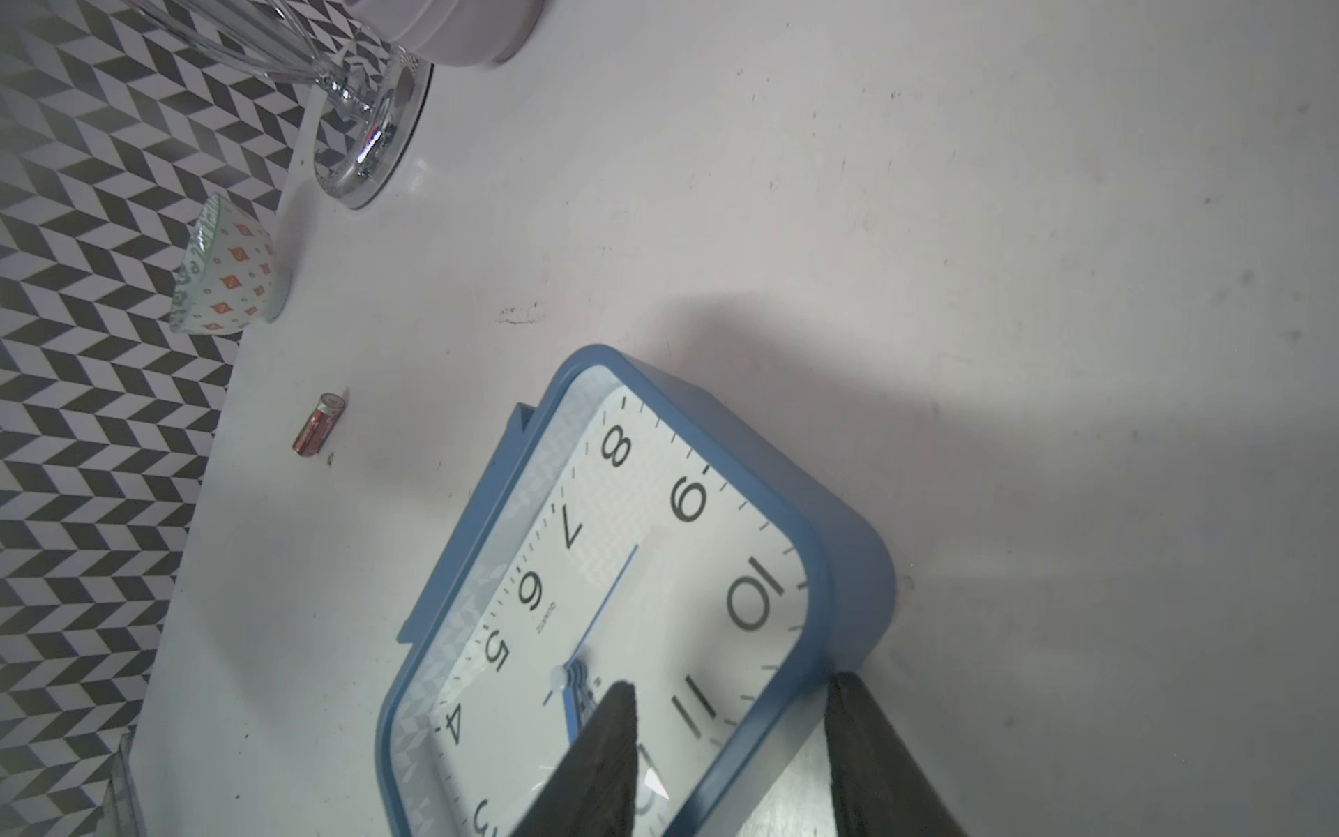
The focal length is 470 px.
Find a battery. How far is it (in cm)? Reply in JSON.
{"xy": [317, 423], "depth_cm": 29.8}
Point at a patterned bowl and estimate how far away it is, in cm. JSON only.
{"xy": [222, 280], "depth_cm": 37.7}
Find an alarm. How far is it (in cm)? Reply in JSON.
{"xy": [652, 551], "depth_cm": 12.5}
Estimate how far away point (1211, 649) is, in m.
0.08
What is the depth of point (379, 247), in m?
0.32
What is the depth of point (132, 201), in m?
0.46
